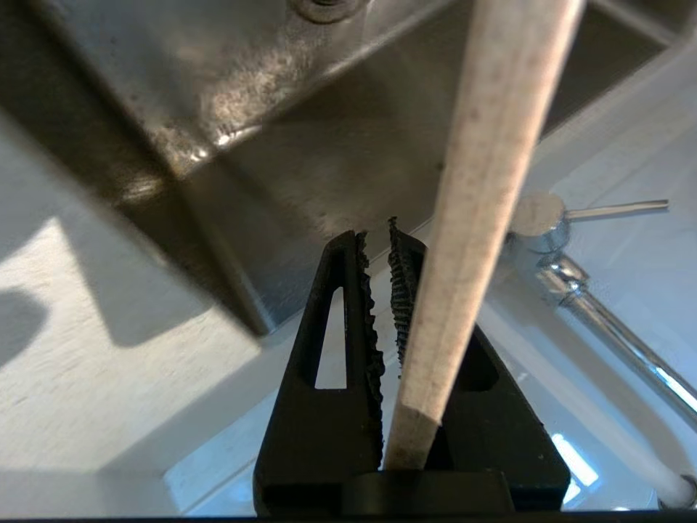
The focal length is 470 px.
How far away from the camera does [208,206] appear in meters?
0.453

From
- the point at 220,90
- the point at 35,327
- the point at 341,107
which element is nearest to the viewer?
the point at 35,327

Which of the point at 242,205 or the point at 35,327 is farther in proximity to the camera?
the point at 242,205

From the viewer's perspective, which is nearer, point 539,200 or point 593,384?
point 539,200

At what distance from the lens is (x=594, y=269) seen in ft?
1.593

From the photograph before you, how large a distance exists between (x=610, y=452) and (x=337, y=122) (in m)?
0.405

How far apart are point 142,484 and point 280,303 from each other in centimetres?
20.3

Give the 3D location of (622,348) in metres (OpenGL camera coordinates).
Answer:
(0.234, -0.074, -0.405)

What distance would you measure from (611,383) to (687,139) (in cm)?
30.4

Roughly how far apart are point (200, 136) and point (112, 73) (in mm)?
106

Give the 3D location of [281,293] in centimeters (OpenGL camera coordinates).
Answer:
(-6.1, -2.8, -41.7)

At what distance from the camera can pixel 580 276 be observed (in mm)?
421

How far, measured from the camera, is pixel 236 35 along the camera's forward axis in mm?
406

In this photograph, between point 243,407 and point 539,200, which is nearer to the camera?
point 539,200

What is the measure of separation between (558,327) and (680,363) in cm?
11.2

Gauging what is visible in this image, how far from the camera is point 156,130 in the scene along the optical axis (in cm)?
41.9

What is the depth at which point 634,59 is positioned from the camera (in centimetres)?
47.0

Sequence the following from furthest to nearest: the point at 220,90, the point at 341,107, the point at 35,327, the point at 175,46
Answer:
the point at 341,107 > the point at 220,90 > the point at 175,46 > the point at 35,327

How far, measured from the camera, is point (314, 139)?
474 mm

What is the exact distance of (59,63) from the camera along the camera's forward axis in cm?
32.6

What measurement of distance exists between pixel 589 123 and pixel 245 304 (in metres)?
0.370

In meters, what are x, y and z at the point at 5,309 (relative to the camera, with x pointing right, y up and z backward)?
(-0.144, -0.020, -0.188)

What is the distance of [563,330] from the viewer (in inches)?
18.28
